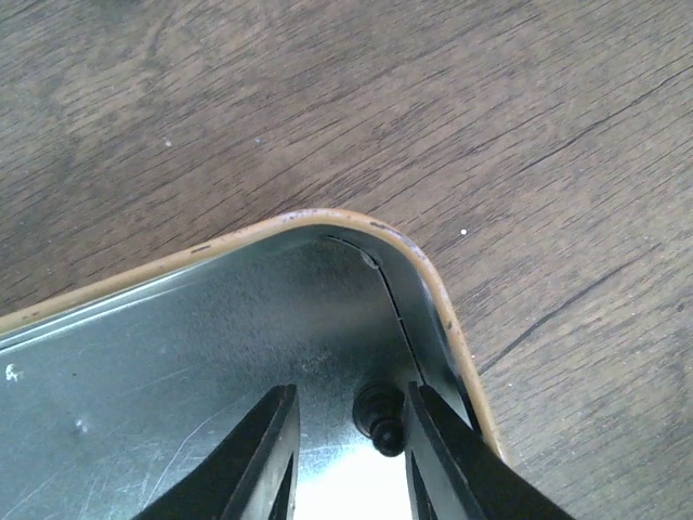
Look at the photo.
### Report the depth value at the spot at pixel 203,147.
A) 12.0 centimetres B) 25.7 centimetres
A

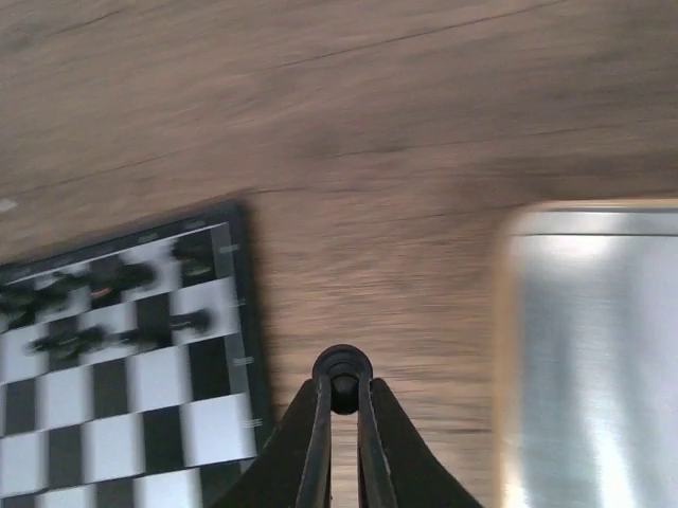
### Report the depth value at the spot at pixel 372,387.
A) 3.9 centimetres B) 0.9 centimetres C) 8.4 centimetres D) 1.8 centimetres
C

